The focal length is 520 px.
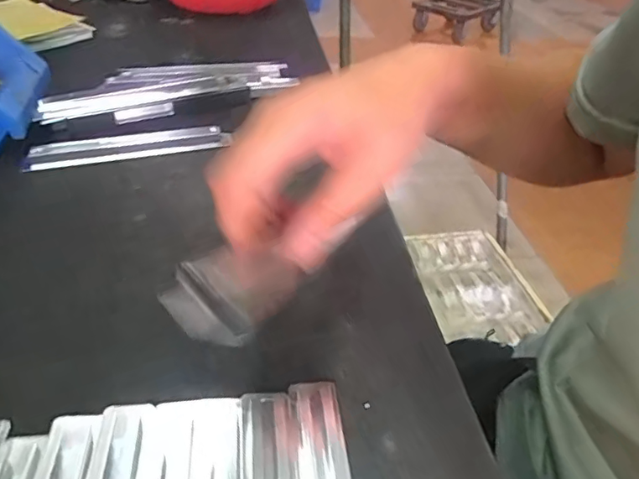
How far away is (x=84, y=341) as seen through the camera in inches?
13.74

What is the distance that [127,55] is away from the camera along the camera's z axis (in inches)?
31.81

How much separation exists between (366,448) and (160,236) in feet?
0.786

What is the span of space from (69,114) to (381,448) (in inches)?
17.83

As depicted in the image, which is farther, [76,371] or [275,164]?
[76,371]

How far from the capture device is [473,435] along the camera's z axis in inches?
11.81

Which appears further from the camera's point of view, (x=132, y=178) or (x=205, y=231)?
(x=132, y=178)

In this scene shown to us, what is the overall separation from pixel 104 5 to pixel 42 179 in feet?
1.944

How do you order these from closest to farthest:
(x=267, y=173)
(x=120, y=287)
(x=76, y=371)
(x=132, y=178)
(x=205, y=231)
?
(x=267, y=173) < (x=76, y=371) < (x=120, y=287) < (x=205, y=231) < (x=132, y=178)

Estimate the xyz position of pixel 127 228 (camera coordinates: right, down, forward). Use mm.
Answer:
(-161, -10, 431)

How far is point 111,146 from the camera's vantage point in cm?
50.9

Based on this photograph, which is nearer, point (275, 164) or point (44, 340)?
point (275, 164)

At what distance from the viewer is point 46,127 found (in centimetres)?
53.7

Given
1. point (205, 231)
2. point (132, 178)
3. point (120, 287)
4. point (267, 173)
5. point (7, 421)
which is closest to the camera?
point (267, 173)

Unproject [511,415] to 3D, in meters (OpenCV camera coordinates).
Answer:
(0.144, 0.131, 0.399)

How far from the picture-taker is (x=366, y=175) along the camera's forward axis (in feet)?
0.896

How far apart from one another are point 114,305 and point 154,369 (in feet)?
0.236

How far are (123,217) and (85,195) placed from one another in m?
0.057

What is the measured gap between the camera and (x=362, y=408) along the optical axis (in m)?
0.309

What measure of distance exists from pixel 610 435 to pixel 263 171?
0.263 metres

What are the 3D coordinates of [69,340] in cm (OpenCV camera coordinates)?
(-16.8, 6.7, 34.8)

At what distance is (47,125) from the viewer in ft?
1.760

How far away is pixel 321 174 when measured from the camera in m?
0.267
